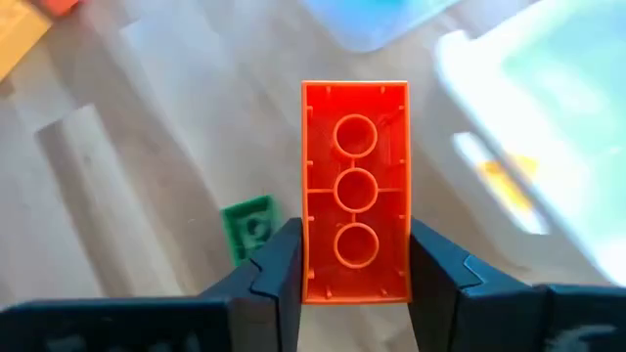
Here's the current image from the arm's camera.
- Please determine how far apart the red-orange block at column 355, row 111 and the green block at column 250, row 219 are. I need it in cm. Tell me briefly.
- approx 11.6 cm
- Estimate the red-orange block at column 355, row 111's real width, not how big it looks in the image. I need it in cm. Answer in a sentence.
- I'd put it at 3.0 cm.
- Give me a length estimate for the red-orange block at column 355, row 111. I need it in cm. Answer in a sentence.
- My estimate is 6.3 cm.
